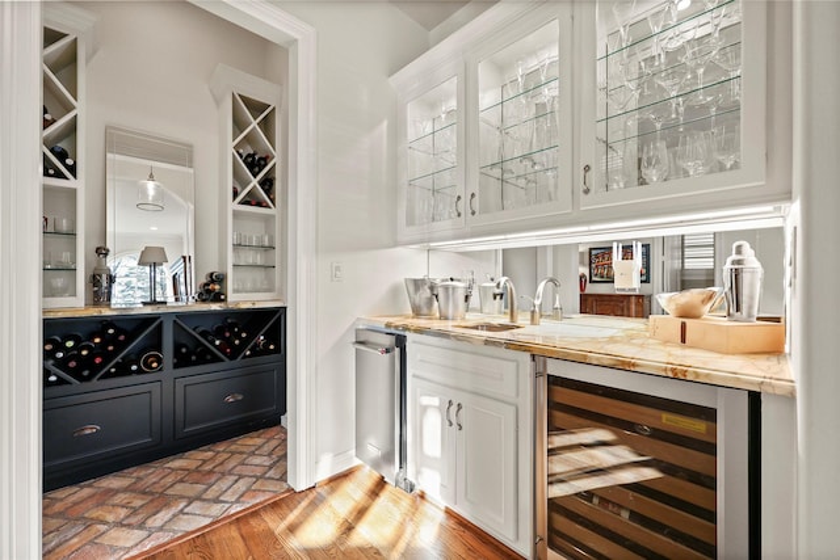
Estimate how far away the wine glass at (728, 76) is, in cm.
126.0
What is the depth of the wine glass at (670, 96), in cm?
142.2
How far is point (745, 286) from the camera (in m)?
1.299
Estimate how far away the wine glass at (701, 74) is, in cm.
135.1
